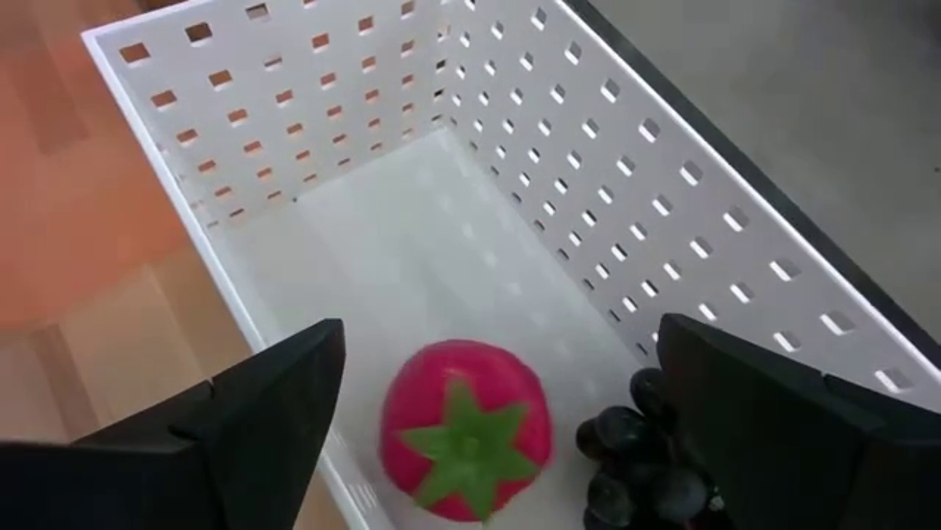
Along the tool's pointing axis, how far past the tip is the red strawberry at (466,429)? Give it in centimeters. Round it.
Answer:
Something like 2 centimeters.
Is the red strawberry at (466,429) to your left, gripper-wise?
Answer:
Yep
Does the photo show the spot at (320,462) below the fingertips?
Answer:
Yep.
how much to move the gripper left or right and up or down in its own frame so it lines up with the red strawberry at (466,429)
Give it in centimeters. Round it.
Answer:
Move the gripper 1 centimeter to the left and 4 centimeters down.
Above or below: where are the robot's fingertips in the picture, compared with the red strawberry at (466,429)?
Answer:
The robot's fingertips appear above the red strawberry at (466,429) in the picture.
